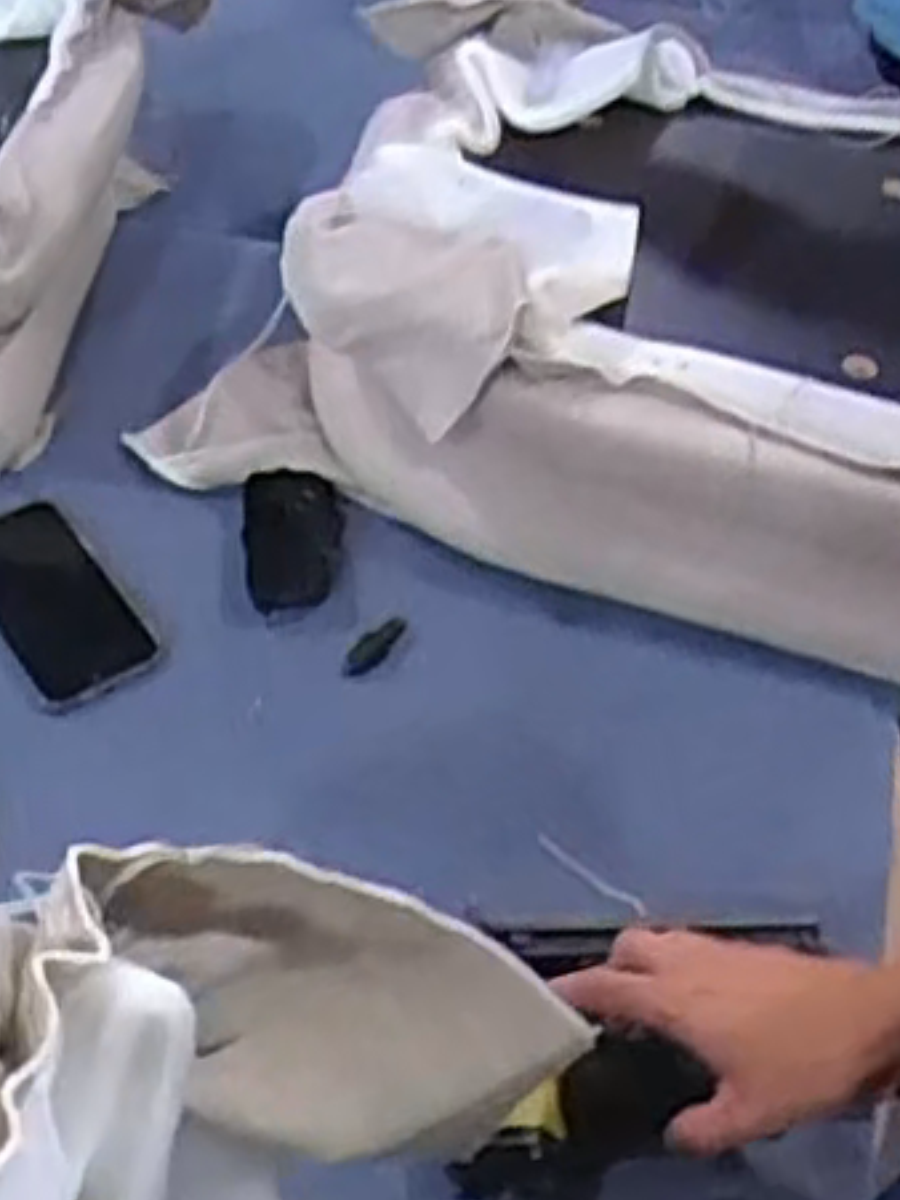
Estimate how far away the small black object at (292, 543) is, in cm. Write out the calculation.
Opposite edges: (289, 470), (289, 614)
True size ≈ 9.0 cm
Size in pixels = 614 - 470 = 144 px
Focal length ≈ 1590 px
Distance = focal length · true size / size in pixels = 1590 · 9.0 / 144 = 99.4 cm
